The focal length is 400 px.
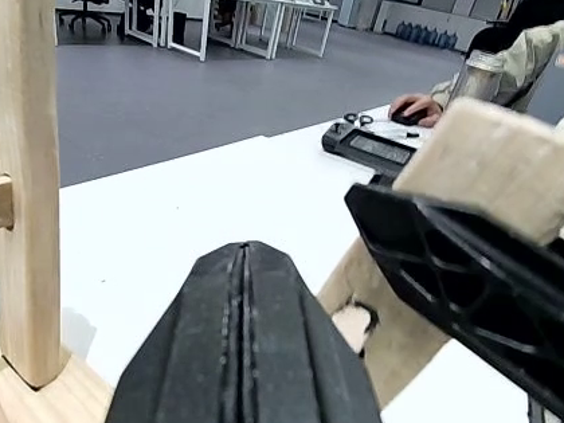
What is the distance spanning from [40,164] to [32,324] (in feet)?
0.30

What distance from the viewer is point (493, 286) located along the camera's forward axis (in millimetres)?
95

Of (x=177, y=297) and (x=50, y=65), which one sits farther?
(x=50, y=65)

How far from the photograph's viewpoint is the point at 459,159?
11.3cm

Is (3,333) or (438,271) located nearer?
(438,271)

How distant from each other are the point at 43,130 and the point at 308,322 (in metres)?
0.19

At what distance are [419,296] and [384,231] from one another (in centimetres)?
2.0

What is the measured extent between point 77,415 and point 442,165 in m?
0.24

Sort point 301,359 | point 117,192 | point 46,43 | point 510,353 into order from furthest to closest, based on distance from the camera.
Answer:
point 117,192
point 46,43
point 510,353
point 301,359

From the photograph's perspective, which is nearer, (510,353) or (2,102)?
(510,353)

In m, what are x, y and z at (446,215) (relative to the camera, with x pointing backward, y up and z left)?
(-0.103, -0.001, -0.041)

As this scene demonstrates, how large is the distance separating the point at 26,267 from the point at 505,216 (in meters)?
0.22

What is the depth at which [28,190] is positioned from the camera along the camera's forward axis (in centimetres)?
20.1

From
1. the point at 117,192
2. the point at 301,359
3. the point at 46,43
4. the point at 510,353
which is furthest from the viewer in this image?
the point at 117,192

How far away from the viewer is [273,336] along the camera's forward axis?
0.203 ft

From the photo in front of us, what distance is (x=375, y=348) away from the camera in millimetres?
135

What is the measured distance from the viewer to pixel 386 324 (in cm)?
13.3

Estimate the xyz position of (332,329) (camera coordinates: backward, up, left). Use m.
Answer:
(-0.066, -0.020, -0.008)

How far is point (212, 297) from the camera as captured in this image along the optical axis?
69 millimetres

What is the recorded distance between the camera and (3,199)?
20.1 centimetres

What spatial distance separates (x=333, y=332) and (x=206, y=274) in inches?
1.02

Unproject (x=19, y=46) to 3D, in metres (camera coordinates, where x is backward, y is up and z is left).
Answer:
(-0.177, 0.070, 0.113)

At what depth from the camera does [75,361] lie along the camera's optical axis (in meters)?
0.26
